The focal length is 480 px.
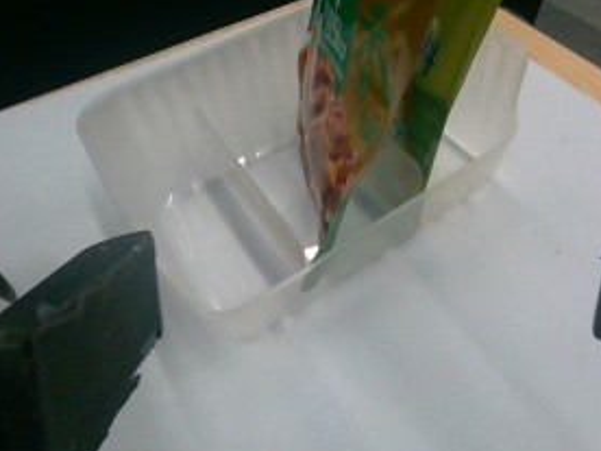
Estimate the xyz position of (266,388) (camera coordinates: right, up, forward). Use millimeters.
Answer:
(-18, -88, 257)

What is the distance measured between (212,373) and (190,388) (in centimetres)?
1.4

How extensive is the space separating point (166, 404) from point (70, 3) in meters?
1.113

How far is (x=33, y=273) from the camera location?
12.71 inches

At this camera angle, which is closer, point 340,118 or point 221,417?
point 340,118

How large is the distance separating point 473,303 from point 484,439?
74 mm

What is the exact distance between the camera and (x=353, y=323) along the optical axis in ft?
0.893

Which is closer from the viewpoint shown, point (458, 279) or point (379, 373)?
point (379, 373)

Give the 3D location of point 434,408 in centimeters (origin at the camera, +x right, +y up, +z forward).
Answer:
(6.9, -9.4, 23.9)

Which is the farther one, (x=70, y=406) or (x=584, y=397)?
(x=584, y=397)

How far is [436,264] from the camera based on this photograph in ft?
0.941

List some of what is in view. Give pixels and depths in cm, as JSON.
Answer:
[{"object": "bag", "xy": [386, 81], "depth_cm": 18.3}, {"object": "tray", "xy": [203, 147], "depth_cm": 33.1}]

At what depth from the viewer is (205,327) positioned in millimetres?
283

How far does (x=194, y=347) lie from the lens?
277mm

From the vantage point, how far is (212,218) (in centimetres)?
33.0

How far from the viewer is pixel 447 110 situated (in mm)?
215

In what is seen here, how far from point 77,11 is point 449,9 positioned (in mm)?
1153

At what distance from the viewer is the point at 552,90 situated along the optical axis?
367 millimetres
